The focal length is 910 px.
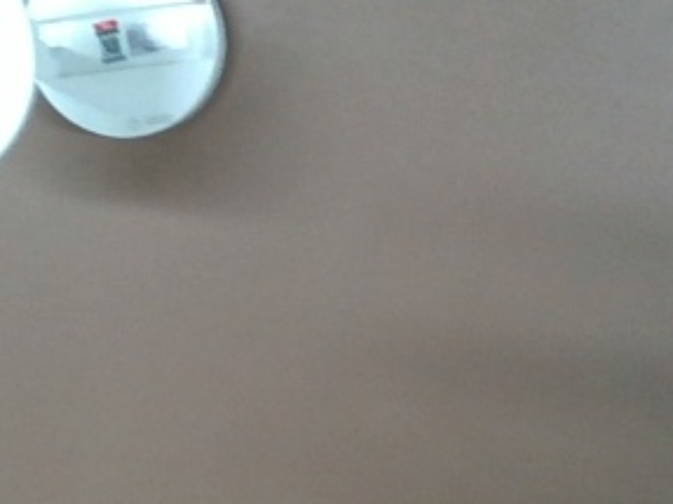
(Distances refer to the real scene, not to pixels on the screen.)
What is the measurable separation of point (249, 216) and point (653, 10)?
28.5cm

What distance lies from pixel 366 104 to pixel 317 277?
118mm

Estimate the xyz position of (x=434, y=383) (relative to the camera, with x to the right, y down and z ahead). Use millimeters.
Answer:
(66, 90, 621)

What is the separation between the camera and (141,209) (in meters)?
0.597

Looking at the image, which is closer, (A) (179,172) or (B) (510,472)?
(A) (179,172)

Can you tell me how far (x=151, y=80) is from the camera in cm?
55.4

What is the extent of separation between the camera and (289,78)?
581mm

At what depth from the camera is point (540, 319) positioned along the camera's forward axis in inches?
24.10

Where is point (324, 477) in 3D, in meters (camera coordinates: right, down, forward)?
(-0.009, 0.158, 0.634)

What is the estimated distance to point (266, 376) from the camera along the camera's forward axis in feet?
2.032

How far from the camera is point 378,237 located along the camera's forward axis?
0.601 m

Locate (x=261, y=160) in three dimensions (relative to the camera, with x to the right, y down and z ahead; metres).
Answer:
(-0.049, -0.059, 0.591)

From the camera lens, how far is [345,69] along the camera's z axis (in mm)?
580

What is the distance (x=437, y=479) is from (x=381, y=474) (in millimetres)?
39

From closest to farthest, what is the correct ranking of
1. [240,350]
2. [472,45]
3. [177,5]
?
[177,5] < [472,45] < [240,350]

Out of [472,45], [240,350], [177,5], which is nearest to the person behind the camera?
[177,5]

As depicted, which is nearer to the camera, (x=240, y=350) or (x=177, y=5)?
(x=177, y=5)

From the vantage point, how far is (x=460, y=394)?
0.622 m

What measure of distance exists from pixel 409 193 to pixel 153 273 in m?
0.178

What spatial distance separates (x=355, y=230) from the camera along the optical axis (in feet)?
1.968

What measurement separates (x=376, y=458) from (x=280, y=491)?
72 millimetres

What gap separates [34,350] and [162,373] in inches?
3.55
